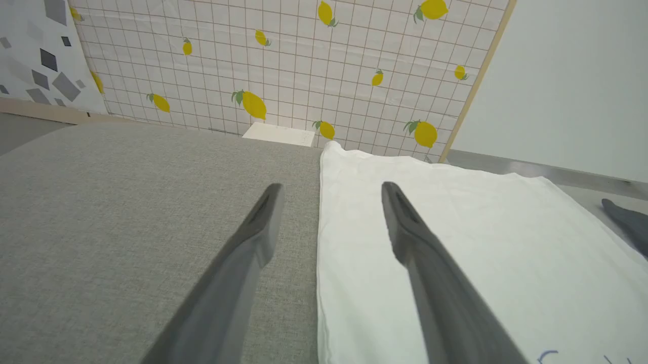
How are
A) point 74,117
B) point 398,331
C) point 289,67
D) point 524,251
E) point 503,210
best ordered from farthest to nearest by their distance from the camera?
point 74,117
point 289,67
point 503,210
point 524,251
point 398,331

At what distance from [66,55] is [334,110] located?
860mm

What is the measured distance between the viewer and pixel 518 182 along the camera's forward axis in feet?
1.16

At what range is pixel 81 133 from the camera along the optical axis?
32.7cm

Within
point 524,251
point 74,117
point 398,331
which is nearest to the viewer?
point 398,331

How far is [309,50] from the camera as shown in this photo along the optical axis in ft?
2.24

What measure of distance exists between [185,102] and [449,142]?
86.0cm

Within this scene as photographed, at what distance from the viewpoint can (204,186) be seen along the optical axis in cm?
25.5

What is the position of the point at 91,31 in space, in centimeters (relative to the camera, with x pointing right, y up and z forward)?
(-67.6, 41.7, 70.3)

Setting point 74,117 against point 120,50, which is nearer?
point 120,50

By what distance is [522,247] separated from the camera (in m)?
0.24

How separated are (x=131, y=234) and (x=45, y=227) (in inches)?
2.96

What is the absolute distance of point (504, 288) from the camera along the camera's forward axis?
0.20m

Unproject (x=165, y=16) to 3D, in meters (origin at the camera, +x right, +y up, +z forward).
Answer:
(-0.425, 0.426, 0.668)

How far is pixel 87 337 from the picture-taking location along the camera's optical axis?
0.456ft

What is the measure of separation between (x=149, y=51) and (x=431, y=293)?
938 mm

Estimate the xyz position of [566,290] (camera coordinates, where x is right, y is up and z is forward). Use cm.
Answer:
(20.9, -10.2, 20.2)

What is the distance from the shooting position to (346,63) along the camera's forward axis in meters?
0.69

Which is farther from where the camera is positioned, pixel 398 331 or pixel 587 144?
pixel 587 144

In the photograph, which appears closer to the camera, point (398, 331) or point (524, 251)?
point (398, 331)

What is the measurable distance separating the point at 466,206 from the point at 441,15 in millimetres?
548

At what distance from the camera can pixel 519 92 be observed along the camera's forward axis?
0.83m

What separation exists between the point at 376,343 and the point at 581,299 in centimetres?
18.9
